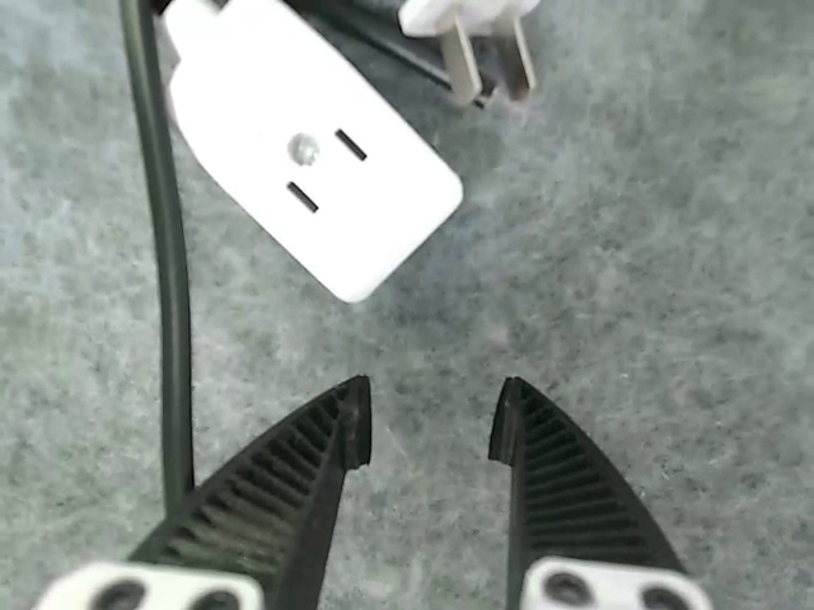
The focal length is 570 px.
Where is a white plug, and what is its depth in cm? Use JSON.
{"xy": [277, 117], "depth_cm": 9.7}
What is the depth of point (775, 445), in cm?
14.0
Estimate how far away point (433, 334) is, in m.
0.13
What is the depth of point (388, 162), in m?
0.10
